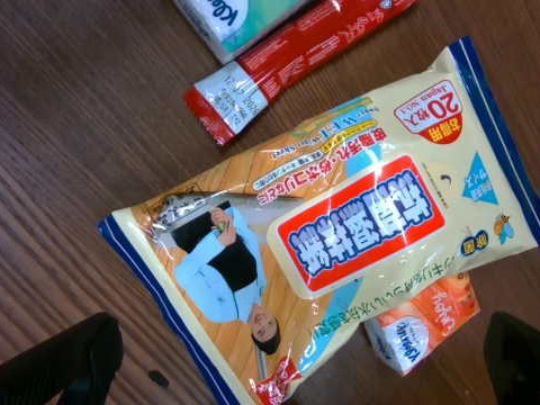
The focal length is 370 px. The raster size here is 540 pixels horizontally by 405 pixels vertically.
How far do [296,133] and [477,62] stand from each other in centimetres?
11.8

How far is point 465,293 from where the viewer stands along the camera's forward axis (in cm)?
22.4

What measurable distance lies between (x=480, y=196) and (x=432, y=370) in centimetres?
14.6

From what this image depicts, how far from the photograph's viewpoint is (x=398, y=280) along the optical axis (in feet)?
0.60

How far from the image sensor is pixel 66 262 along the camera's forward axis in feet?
0.63

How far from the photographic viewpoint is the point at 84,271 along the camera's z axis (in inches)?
7.65

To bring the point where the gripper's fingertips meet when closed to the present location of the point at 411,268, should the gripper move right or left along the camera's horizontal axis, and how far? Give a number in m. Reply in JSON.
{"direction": "right", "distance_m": 0.065}

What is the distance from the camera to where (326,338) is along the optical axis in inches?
7.65

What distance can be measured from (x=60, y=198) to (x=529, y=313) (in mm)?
342

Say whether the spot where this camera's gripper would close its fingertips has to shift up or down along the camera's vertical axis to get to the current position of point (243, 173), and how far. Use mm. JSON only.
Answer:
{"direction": "up", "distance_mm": 49}

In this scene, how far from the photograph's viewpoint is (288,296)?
0.20 m

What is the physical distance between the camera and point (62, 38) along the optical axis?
18.0 cm

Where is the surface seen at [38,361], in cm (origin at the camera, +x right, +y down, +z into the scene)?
(-4.3, 3.0, 7.3)

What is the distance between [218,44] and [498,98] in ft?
0.66

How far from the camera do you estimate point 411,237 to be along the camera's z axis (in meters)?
0.18

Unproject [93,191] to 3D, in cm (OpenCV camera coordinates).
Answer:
(-8.8, -0.5, 19.1)

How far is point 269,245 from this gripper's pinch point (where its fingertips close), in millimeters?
102

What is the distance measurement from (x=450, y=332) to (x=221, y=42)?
0.22 m

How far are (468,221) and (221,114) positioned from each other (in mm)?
143

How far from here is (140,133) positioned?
0.19 meters

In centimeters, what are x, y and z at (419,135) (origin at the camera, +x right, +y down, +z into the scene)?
(8.1, -3.6, 19.0)

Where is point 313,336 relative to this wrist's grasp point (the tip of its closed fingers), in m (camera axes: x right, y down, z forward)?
(0.016, 0.039, 0.101)
